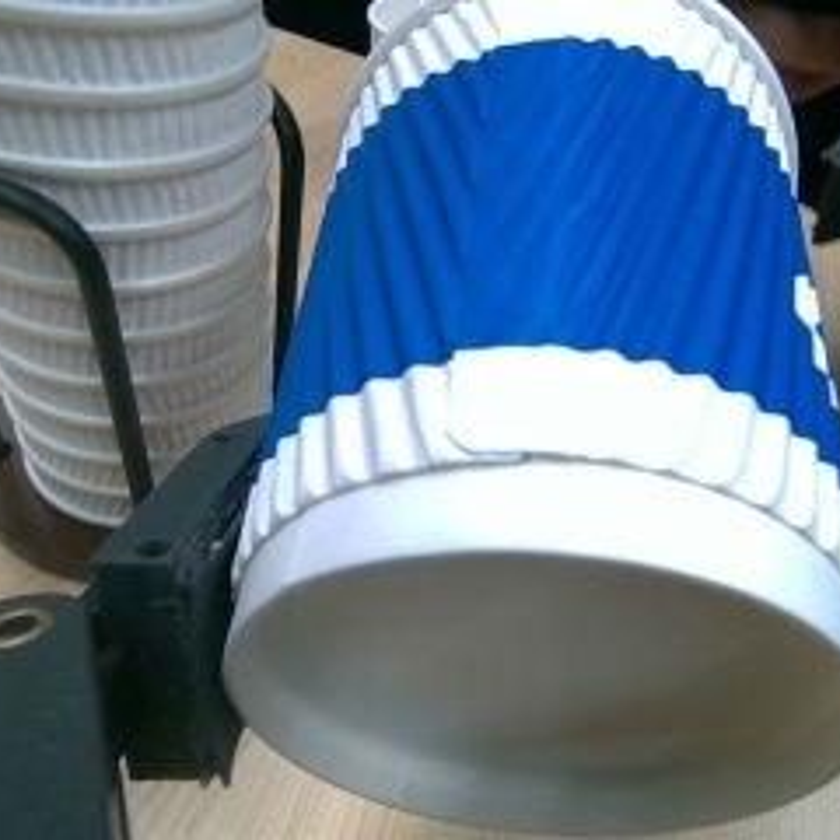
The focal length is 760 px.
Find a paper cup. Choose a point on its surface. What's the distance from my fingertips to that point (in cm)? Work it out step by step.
Where the fingertips would meet: at (528, 470), depth ≈ 11.4 cm
Paper cup: at (547, 652), depth ≈ 6.5 cm
Ahead = object depth − fingertip depth = 6.5 − 11.4 = -4.9 cm
Right of the fingertips ≈ -0.2 cm
Down from the fingertips ≈ 1.2 cm
Distance = √(ahead² + right² + down²) = √((-4.9)² + (-0.2)² + 1.2²) = 5.0 cm
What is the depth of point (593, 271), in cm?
6.5
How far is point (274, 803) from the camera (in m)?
0.198
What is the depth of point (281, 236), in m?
0.221
